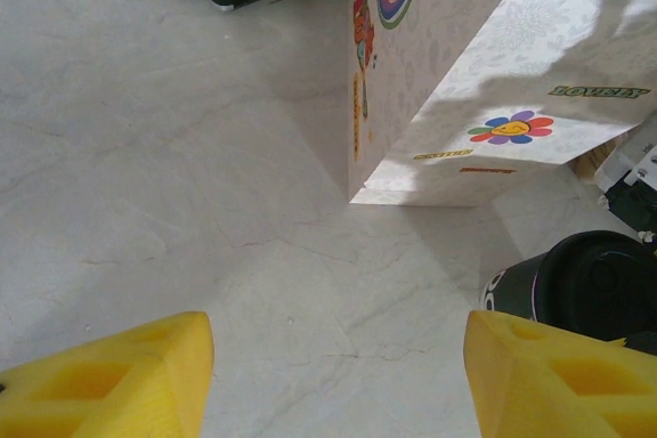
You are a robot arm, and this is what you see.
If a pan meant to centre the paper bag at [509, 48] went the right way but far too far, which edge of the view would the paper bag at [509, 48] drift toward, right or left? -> left
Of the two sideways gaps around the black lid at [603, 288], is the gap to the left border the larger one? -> yes
